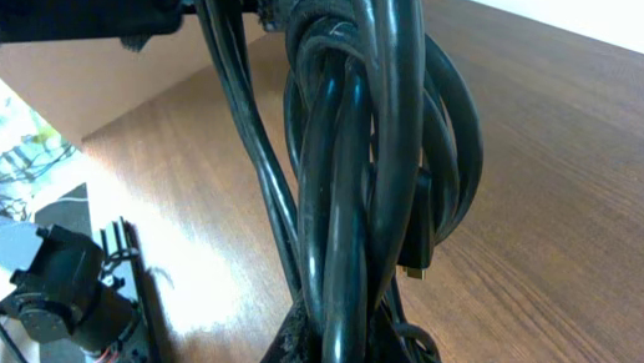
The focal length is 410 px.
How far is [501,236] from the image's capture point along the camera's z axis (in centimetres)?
43.3

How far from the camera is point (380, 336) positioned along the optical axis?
0.231 ft

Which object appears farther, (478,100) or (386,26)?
(478,100)

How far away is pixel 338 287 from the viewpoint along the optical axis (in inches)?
2.92

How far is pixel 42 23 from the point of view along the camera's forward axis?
12.4cm

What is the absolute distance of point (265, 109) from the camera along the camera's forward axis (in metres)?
0.748

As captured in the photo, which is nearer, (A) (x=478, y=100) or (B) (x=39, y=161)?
(A) (x=478, y=100)

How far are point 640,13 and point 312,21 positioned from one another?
0.632 m

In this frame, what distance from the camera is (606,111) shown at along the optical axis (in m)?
0.496

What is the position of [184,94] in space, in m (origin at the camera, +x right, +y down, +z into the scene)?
(-0.298, -0.191, 0.895)

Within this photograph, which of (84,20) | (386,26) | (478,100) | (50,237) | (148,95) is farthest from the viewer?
(148,95)

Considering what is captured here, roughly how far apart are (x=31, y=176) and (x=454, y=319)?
281.8cm

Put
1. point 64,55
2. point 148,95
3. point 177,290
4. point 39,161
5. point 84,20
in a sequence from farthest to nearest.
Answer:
1. point 39,161
2. point 148,95
3. point 64,55
4. point 177,290
5. point 84,20

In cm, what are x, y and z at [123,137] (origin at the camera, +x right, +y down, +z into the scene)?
(-40.5, -9.0, 84.9)

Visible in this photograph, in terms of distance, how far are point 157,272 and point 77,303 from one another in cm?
15.7

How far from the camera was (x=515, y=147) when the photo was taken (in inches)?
19.94

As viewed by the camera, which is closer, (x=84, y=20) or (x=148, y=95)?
(x=84, y=20)

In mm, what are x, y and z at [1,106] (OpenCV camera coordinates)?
(-1750, -412, 2293)

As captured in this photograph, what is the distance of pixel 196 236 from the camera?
23.15 inches

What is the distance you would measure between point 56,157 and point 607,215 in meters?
2.875

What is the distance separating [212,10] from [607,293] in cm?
41.3

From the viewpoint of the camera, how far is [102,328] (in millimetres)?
452
